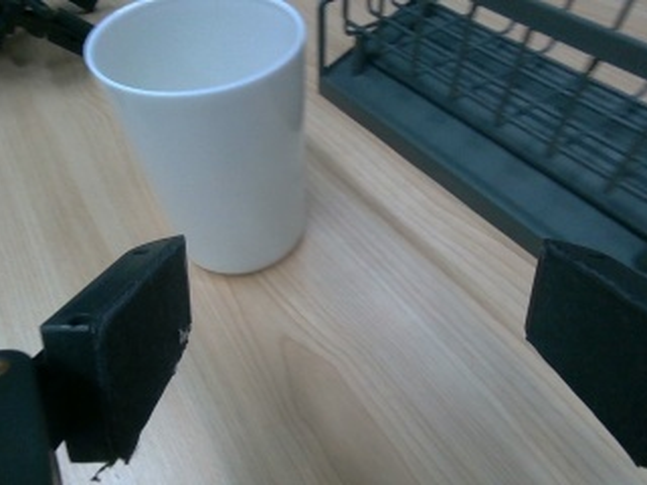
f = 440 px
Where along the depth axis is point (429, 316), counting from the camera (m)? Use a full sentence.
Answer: The depth of point (429, 316) is 0.195 m.
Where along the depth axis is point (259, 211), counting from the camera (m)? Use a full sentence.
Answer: The depth of point (259, 211) is 0.175 m.
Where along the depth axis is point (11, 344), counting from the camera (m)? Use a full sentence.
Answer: The depth of point (11, 344) is 0.187 m.
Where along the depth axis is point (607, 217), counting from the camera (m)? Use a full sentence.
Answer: The depth of point (607, 217) is 0.204 m.
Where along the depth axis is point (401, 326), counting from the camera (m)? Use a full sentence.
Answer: The depth of point (401, 326) is 0.192 m.
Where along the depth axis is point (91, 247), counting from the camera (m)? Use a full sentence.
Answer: The depth of point (91, 247) is 0.220 m.
